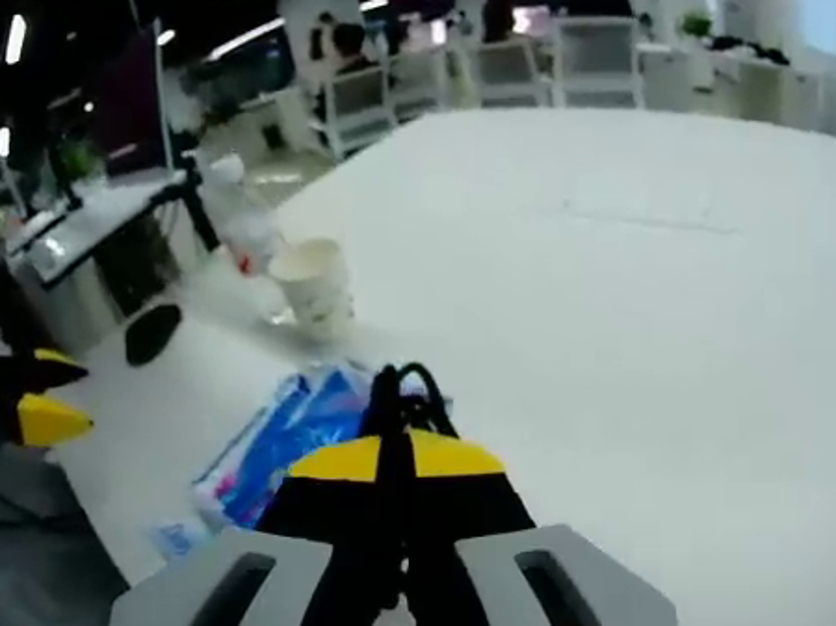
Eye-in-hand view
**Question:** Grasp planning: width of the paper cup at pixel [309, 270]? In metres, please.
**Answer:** The true width of the paper cup at pixel [309, 270] is 0.06 metres.

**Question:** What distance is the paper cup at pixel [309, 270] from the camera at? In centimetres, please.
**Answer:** The paper cup at pixel [309, 270] is at a depth of 35 centimetres.

